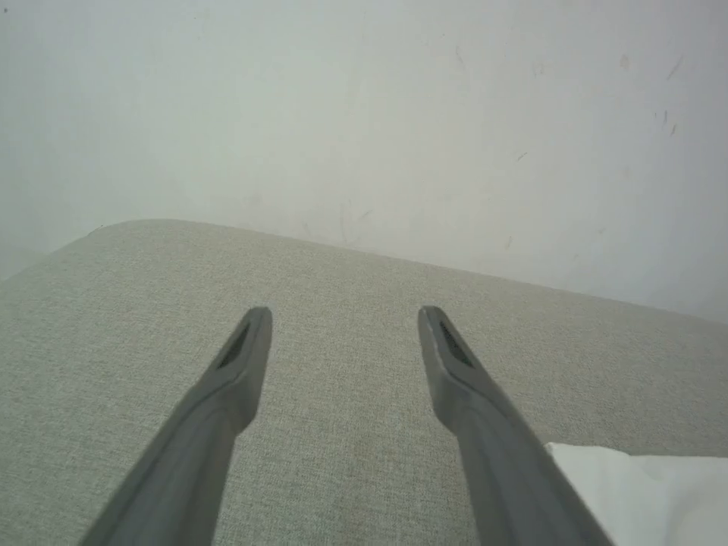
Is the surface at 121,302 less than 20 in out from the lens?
yes
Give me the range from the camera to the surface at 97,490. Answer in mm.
178 mm from the camera.
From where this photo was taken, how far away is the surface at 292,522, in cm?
The surface at 292,522 sits about 17.9 cm away.
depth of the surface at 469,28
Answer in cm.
Its depth is about 45.0 cm.
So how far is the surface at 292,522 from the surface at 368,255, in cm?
Around 29.9 cm, point to point.
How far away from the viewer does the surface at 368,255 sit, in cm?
Depth: 44.1 cm.
